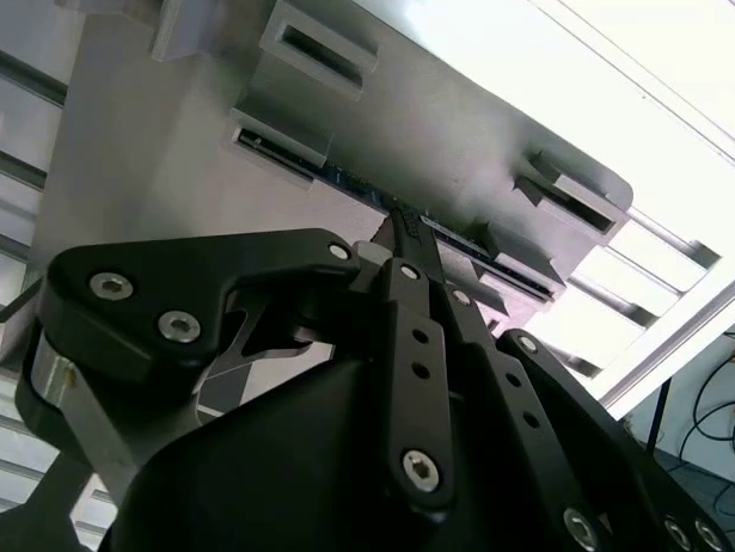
[request] Can you tell how far the holder located at <285, 135> is from the camera? Roughly is fine.
[reply] The holder located at <285, 135> sits 16 cm from the camera.
[request] Camera distance of the spot at pixel <193, 182>? Roughly is fine.
[reply] The z-distance from the camera to the spot at pixel <193, 182> is 19 cm.
[request] What's the camera depth reading for the spot at pixel <567, 349>? Roughly is fine.
[reply] The range from the camera to the spot at pixel <567, 349> is 25 cm.
[request] does the spot at pixel <513, 191> sit closer to the lens than the spot at pixel <724, 501> does
Yes or no?
[reply] yes
[request] Which is farther out, the spot at pixel <302, 31> or the spot at pixel <173, 109>?
[reply] In terms of distance to the camera, between the spot at pixel <302, 31> and the spot at pixel <173, 109> the larger belongs to the spot at pixel <173, 109>.
[request] Camera-to-spot at pixel <655, 124> range? Roughly is fine.
[reply] The distance from the camera to the spot at pixel <655, 124> comes out to 19 cm.
[request] Length of the straight line joining the holder located at <285, 135> and the spot at pixel <193, 182>? Roughly is fine.
[reply] Going straight from the holder located at <285, 135> to the spot at pixel <193, 182> covers 5 cm.
